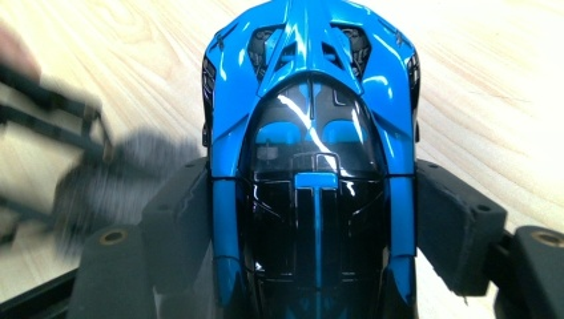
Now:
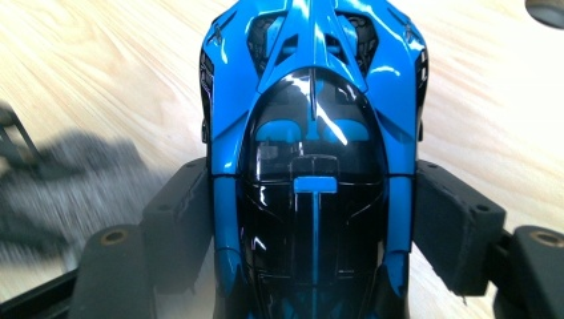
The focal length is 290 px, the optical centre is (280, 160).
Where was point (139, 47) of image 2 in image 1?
[196, 52]
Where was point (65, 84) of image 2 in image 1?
[120, 85]
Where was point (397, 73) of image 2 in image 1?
moved
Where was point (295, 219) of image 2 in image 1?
moved
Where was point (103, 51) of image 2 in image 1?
[159, 53]
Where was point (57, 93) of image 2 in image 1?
[111, 94]
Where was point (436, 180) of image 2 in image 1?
on the gripper
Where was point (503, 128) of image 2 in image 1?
out of view
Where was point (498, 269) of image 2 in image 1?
on the gripper
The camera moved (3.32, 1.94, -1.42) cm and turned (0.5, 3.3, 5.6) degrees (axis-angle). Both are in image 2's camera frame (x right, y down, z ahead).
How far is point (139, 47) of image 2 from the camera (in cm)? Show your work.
Match in image 1: (196, 52)
Lens distortion: small
Corrected for the turn = (196, 52) rotated by (-0.5, -3.3, -5.6) degrees = (168, 62)
Parallax in x = 168 - 139 = 29 px
Pixels from centre = 168 - 280 = -112 px
Depth = (focal length × move right - pixels from centre × move ahead) / parallax = (290 × 3.32 - (-112) × (-1.42)) / 29 = (962.8 - 159.04) / 29 = 803.76 / 29 = 27.7 cm
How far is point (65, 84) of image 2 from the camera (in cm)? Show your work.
Match in image 1: (120, 85)
Lens distortion: small
Corrected for the turn = (120, 85) rotated by (-0.5, -3.3, -5.6) degrees = (91, 102)
Parallax in x = 91 - 65 = 26 px
Pixels from centre = 91 - 280 = -189 px
Depth = (focal length × move right - pixels from centre × move ahead) / parallax = (290 × 3.32 - (-189) × (-1.42)) / 26 = (962.8 - 268.38) / 26 = 694.42 / 26 = 26.7 cm
